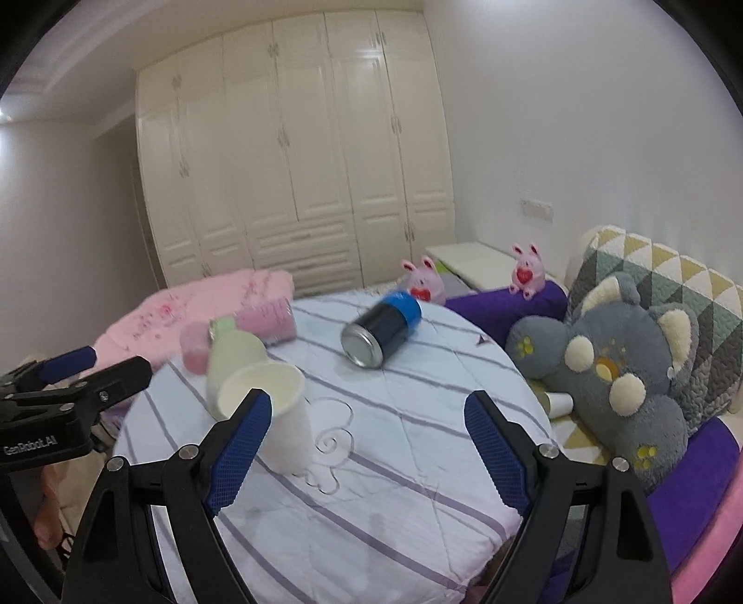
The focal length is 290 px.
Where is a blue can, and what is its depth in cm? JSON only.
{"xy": [370, 340], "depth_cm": 33.7}
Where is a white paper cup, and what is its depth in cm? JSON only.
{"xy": [284, 449], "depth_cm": 20.7}
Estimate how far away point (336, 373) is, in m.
0.362
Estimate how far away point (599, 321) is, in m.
0.545
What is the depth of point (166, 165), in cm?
153.0
